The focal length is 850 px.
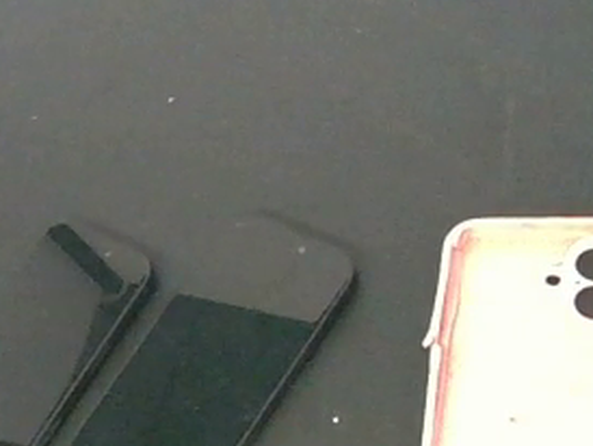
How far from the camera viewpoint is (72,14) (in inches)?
20.69

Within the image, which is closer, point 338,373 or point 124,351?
point 338,373

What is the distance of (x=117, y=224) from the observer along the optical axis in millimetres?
430

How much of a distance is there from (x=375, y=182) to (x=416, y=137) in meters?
0.030

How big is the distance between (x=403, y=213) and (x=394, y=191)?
0.042 feet

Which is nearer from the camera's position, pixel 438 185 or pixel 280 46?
pixel 438 185

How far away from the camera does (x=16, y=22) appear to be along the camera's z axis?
0.535 metres

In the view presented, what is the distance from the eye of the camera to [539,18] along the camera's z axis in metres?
0.438

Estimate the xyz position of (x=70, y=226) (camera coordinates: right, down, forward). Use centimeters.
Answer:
(-11.9, 0.1, 43.7)

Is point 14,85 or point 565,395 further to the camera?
point 14,85

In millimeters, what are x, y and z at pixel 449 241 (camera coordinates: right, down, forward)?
(64, 9, 373)

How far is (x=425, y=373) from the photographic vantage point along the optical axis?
13.88 inches

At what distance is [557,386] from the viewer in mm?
336

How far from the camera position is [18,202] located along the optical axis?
1.488ft

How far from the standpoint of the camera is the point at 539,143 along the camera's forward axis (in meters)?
0.399

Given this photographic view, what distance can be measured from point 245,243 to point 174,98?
0.361 ft

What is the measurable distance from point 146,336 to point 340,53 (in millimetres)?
180
